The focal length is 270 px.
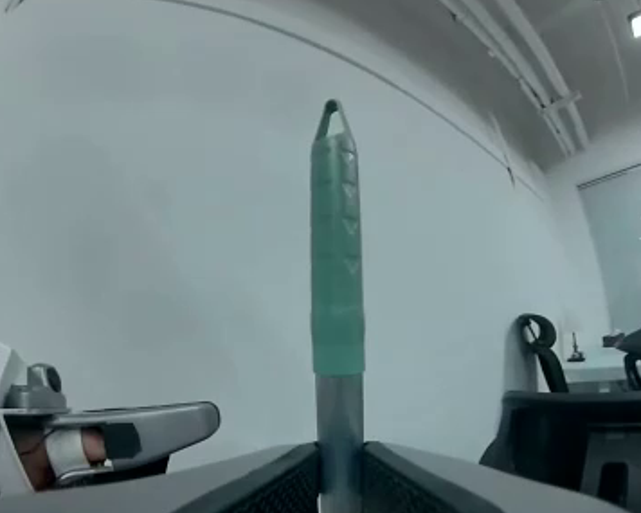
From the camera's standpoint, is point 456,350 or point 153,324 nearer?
point 153,324

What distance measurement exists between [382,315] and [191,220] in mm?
489

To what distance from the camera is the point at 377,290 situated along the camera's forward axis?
2.242ft

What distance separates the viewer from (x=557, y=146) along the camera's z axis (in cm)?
211.3

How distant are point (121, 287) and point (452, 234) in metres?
0.99

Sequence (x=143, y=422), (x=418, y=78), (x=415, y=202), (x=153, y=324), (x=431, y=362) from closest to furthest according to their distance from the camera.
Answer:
(x=143, y=422)
(x=153, y=324)
(x=431, y=362)
(x=415, y=202)
(x=418, y=78)

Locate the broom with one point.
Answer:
(335, 256)

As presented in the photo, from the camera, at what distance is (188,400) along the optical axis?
1.344ft

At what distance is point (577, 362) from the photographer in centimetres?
118.4

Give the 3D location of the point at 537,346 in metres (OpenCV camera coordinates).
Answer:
(0.880, 0.329, 0.862)

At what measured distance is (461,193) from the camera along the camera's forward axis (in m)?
1.08

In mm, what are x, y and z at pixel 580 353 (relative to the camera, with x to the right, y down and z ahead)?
(1671, 542, 1223)

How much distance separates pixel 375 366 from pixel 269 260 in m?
0.35

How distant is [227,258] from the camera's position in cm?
53.5

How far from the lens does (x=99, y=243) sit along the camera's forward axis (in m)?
0.43

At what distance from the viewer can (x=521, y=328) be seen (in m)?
1.05

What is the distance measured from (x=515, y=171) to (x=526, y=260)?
28.66 inches

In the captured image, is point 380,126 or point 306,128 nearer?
point 306,128
